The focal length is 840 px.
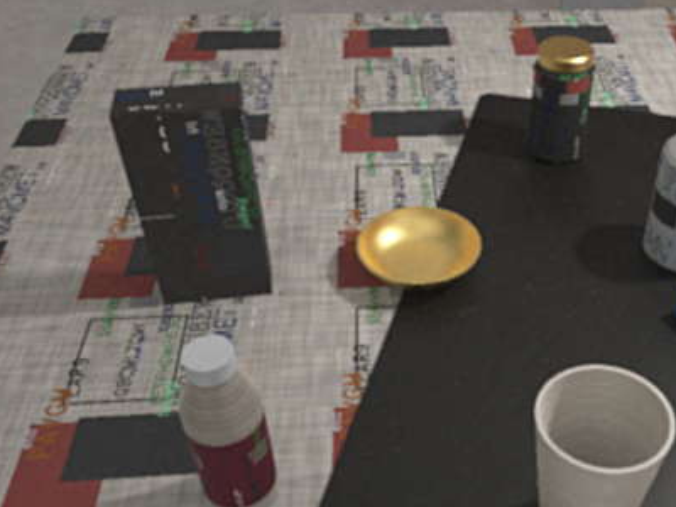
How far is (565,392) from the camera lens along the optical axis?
509 millimetres

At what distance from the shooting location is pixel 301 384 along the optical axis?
0.664m

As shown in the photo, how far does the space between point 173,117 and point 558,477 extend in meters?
0.373

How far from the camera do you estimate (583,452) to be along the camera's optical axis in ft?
1.778

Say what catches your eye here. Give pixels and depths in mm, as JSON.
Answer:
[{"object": "cup", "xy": [602, 436], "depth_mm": 531}, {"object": "bottle", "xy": [227, 431], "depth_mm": 513}, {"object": "jar", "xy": [560, 98], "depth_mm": 827}]

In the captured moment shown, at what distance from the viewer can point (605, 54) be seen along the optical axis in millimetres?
1073

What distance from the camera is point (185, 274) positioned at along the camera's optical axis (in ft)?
2.392

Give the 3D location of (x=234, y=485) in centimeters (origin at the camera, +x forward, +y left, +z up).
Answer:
(54.5, 6.6, -14.9)

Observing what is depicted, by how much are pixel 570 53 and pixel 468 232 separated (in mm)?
215

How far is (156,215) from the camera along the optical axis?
0.690 meters

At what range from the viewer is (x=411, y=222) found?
2.591ft

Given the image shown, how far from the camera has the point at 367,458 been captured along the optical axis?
1.965 ft

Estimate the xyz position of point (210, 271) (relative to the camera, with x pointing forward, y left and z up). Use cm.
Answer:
(72.9, 10.4, -1.6)
